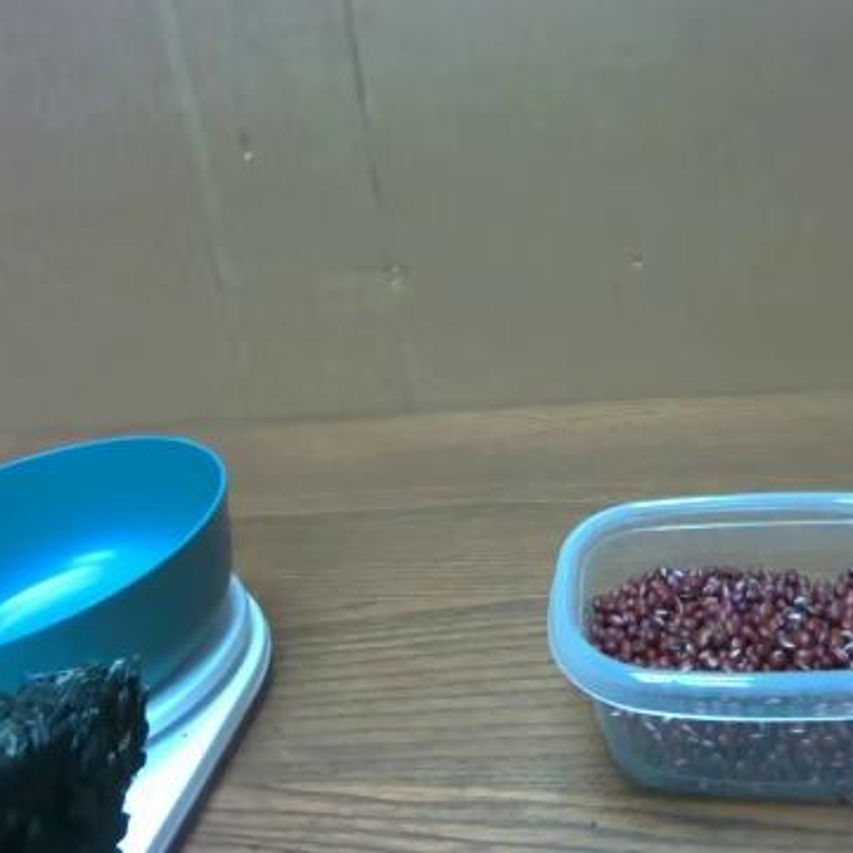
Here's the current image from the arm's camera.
TCP to the blue bowl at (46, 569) along tool axis	24.9 cm
sideways offset of the blue bowl from fingertips	Left: 24.4 cm
side shift to align with the white scale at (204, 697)	Left: 13.8 cm
